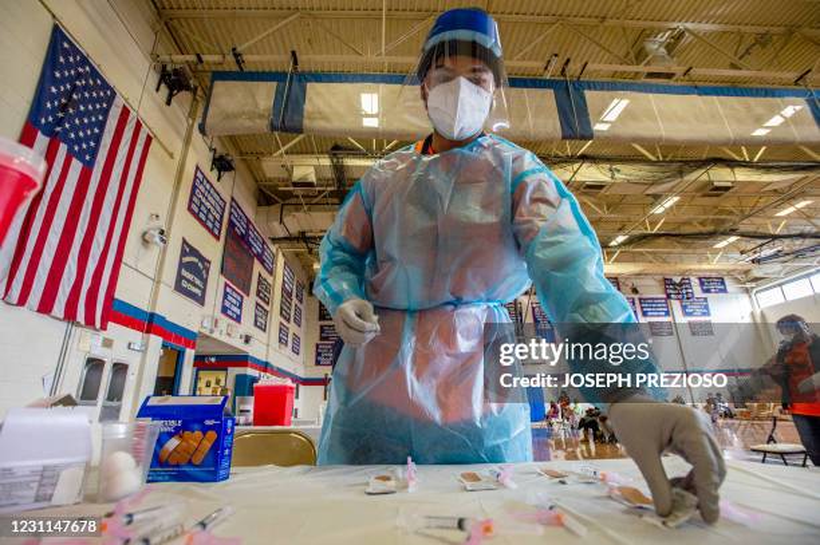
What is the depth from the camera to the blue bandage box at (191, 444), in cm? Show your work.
Edge pixels: (137, 417), (235, 418)
Real span parallel to the image plane ≈ 19.3 cm
Apparent span = √((235 − 137)² + (418 − 417)²) = 98 px
Focal length ≈ 380 px
Depth = focal length × real span ÷ apparent span = 380 × 19.3 ÷ 98 = 74.8 cm
